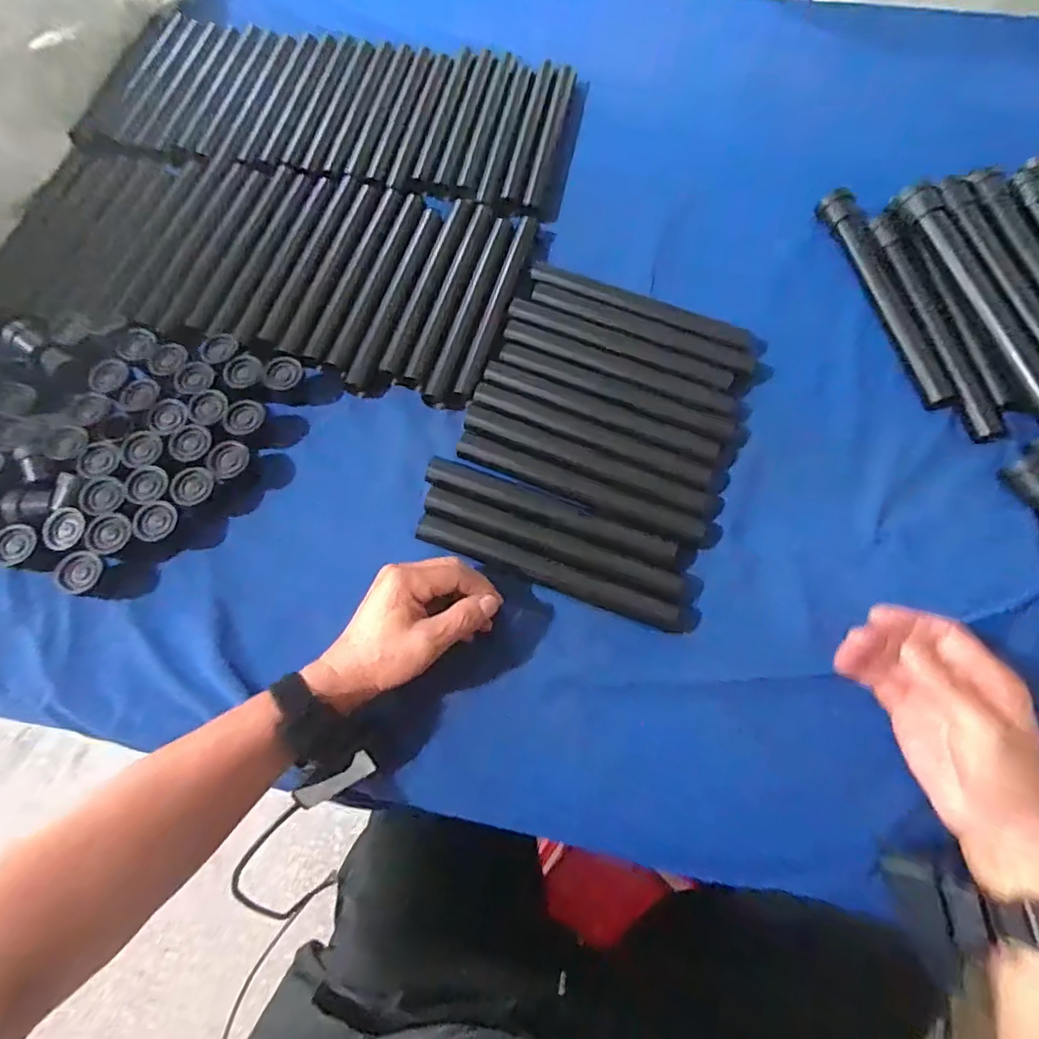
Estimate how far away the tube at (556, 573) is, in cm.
47.0
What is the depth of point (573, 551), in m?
0.470
